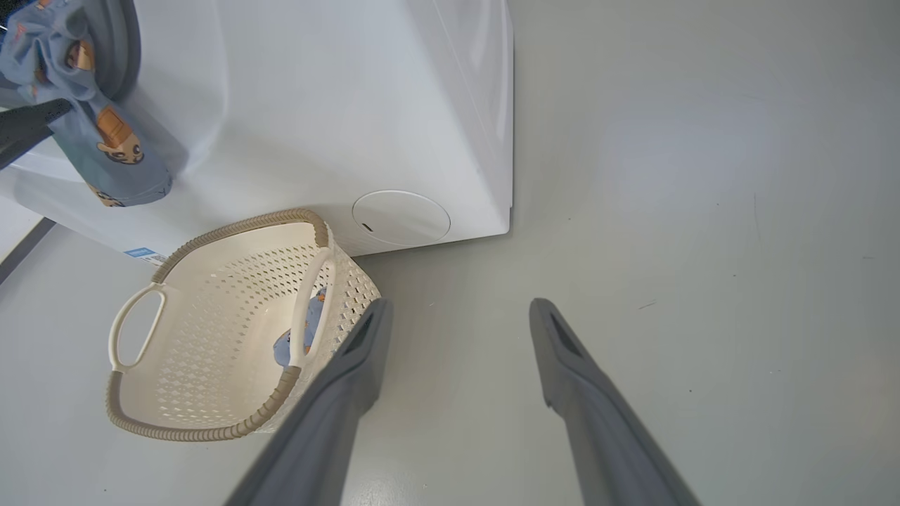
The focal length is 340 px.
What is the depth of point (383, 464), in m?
0.341
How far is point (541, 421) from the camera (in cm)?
30.3
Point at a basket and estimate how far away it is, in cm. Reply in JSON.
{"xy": [204, 388], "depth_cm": 44.0}
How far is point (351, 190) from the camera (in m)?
0.335
